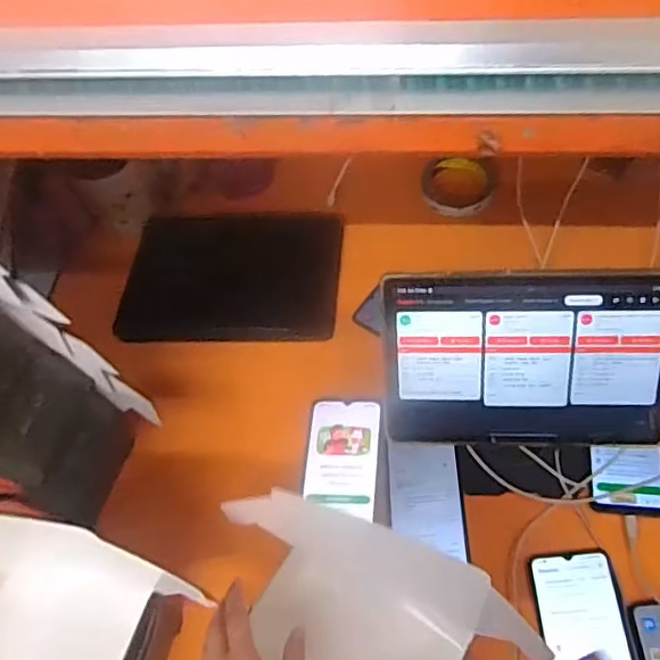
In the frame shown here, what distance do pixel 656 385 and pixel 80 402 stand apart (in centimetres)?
51.3

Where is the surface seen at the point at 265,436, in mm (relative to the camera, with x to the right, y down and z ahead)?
(-70, 121, 724)

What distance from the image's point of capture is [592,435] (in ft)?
1.903

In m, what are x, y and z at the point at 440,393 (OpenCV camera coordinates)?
(0.103, 0.059, 0.578)

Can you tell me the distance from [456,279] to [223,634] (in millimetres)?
334

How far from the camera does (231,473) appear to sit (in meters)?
0.711

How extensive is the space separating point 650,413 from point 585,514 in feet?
0.397

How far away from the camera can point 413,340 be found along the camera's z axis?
565mm

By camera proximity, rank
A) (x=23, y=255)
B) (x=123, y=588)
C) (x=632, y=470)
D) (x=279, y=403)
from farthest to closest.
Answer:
(x=23, y=255) > (x=279, y=403) > (x=123, y=588) > (x=632, y=470)

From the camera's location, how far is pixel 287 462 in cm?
70.7

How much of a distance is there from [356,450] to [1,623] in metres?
0.357

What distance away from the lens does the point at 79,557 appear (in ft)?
2.114

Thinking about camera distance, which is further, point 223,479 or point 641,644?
point 223,479

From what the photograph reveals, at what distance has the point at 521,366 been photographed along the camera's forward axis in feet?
1.821

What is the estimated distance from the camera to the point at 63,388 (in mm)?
577

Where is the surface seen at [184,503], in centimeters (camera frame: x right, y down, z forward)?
(-15.3, 18.7, 69.5)

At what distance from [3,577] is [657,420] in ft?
1.995

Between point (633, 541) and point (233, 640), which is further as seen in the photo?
point (633, 541)

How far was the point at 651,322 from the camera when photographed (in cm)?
51.8

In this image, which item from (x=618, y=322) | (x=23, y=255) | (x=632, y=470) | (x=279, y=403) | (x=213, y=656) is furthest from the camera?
(x=23, y=255)

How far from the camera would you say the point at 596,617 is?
1.764ft

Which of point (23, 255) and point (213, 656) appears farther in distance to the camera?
point (23, 255)

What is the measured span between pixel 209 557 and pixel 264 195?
0.481 meters
